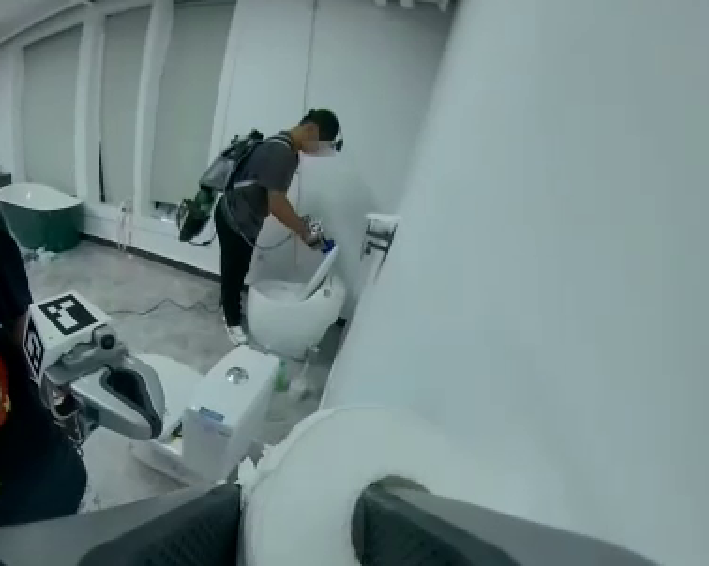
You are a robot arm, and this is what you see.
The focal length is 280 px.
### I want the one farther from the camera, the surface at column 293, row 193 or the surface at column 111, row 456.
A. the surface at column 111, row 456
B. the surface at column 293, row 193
B. the surface at column 293, row 193

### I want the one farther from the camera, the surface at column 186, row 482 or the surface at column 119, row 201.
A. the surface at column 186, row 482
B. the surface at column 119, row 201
B. the surface at column 119, row 201

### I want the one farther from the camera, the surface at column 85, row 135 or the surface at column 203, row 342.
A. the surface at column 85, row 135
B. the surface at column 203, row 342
A. the surface at column 85, row 135

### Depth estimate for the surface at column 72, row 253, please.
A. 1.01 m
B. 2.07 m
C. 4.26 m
B. 2.07 m

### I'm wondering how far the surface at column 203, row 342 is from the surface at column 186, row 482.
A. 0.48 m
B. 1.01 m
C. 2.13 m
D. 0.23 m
B. 1.01 m

